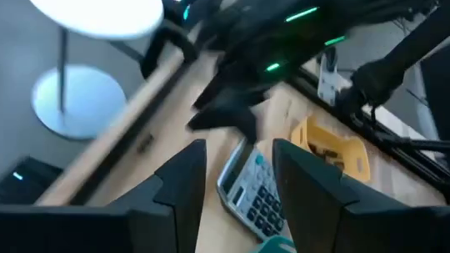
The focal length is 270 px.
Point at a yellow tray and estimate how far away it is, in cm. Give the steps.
Position in the image: (332, 146)
Edge pixels: (298, 124), (369, 166)
Span in the image = √((369 − 298)² + (166 − 124)²) = 82 px
Physical span ≈ 16.6 cm
Depth = focal length × physical span / span in the image = 270 × 16.6 / 82 = 54.7 cm
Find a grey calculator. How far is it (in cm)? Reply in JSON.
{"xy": [252, 190], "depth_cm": 42.6}
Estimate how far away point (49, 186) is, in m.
0.596
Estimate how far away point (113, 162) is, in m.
0.374
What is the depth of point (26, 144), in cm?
110.3
